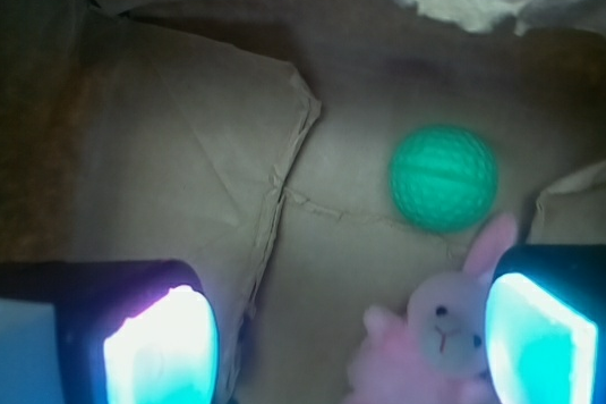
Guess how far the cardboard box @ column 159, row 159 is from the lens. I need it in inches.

Approx. 6.2 in.

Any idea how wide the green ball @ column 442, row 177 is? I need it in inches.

Approx. 1.4 in.

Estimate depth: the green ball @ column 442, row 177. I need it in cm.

Approx. 11.7 cm.

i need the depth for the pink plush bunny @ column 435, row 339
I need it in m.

Approx. 0.123 m.

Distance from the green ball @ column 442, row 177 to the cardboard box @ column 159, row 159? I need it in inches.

Approx. 4.6 in.

